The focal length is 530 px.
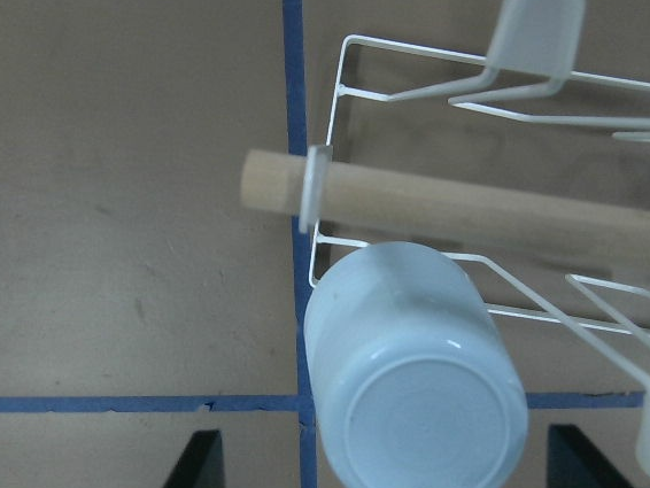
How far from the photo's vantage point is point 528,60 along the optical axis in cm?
12.8

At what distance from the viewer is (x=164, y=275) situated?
0.998 ft

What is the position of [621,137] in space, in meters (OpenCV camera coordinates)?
(0.158, -0.057, 0.279)

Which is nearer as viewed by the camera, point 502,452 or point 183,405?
point 502,452

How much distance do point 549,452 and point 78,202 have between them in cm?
26.4

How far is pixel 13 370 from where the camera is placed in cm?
31.7

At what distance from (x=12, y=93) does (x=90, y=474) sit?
224 mm

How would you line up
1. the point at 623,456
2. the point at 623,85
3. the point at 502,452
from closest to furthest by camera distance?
the point at 502,452, the point at 623,85, the point at 623,456

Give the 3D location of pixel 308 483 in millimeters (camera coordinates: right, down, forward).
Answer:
(-10, 144, 320)

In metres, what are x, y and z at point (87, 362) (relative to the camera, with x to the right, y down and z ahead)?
(-0.138, 0.069, 0.314)

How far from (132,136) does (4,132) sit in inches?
2.79

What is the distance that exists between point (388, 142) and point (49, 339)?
22.3 centimetres

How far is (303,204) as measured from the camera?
11.6cm

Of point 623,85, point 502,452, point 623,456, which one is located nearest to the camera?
point 502,452

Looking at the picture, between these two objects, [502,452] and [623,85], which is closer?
[502,452]

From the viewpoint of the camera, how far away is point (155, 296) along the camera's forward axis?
306mm

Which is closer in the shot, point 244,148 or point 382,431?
point 382,431

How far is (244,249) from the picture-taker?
0.300 m

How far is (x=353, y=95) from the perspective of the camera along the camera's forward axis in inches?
11.09

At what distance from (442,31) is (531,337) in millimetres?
174

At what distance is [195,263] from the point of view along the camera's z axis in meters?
0.302

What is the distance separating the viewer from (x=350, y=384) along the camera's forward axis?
143mm

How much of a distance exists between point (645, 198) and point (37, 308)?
13.59 inches
